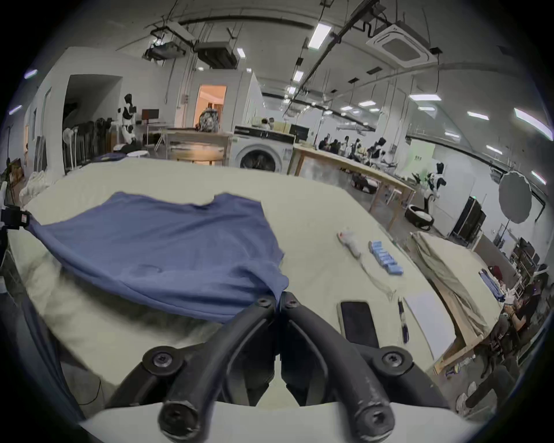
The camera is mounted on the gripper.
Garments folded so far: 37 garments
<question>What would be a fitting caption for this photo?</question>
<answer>Robot arms handle a blue garment on a pale covered table in a busy workshop.</answer>
<question>how far away is the pen at column 403, row 322 from the camera in this shot
No need to be exact. Reply in plain English.</question>
<answer>26 centimeters, roughly.</answer>
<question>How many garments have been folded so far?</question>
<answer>37 garments</answer>
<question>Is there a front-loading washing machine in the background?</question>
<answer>Yes, there is.</answer>
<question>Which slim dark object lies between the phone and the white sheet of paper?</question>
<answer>A pen</answer>
